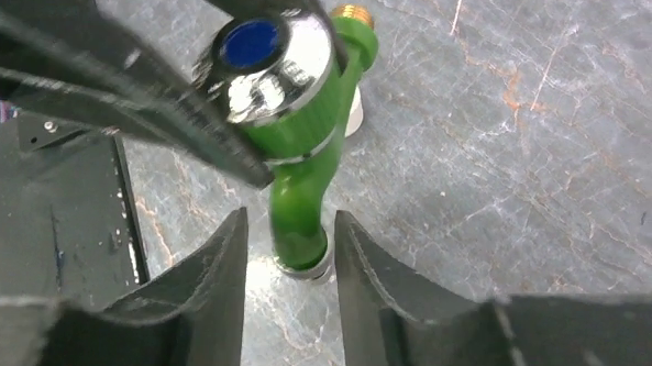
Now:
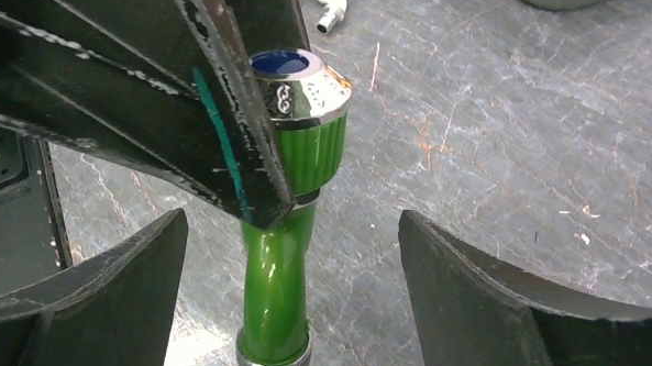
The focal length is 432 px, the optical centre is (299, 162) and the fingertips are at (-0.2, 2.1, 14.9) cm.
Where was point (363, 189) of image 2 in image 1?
[434, 152]
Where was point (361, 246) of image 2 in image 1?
[428, 216]
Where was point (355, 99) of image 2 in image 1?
[433, 45]
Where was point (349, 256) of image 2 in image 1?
[414, 226]
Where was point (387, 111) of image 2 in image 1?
[469, 60]
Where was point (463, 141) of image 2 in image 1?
[561, 97]
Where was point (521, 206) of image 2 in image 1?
[628, 179]
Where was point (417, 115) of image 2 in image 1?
[505, 65]
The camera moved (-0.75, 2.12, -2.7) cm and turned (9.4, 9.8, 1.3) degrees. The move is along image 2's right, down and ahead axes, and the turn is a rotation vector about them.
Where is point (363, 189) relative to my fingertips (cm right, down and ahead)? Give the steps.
Same point in image 1: (434, 152)
Lens distortion: small
Without the rotation = (434, 152) rotated by (-9.4, -9.8, -1.3) degrees = (358, 220)
Disparity in y = 220 - 189 = 31 px
Pixels from centre = 220 - 162 = 58 px
Depth = (focal length * move down - pixels from centre * move ahead) / disparity = (432 * 2.12 - 58 * (-2.7)) / 31 = (915.84 - (-156.6)) / 31 = 1072.44 / 31 = 34.6 cm
Right of the camera = (x - centre x) * depth / focal length = (363 - 299) * 34.6 / 432 = 5.1 cm
Down from the camera = (y - centre y) * depth / focal length = (189 - 162) * 34.6 / 432 = 2.2 cm
From the fingertips = (right, down, depth) - fingertips = (5.1, 2.2, 34.6) - (-0.2, 2.1, 14.9) = (5.3, 0.1, 19.7) cm
Would the fingertips close on that exact spot? no
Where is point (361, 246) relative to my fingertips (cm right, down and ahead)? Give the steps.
Same point in image 1: (428, 216)
Lens distortion: small
Without the rotation = (428, 216) rotated by (-9.4, -9.8, -1.3) degrees = (355, 285)
Disparity in y = 285 - 246 = 39 px
Pixels from centre = 285 - 162 = 123 px
Depth = (focal length * move down - pixels from centre * move ahead) / disparity = (432 * 2.12 - 123 * (-2.7)) / 39 = (915.84 - (-332.1)) / 39 = 1247.94 / 39 = 32.0 cm
Right of the camera = (x - centre x) * depth / focal length = (361 - 299) * 32.0 / 432 = 4.6 cm
Down from the camera = (y - centre y) * depth / focal length = (246 - 162) * 32.0 / 432 = 6.2 cm
From the fingertips = (right, down, depth) - fingertips = (4.6, 6.2, 32.0) - (-0.2, 2.1, 14.9) = (4.8, 4.1, 17.1) cm
Would the fingertips close on that exact spot? no
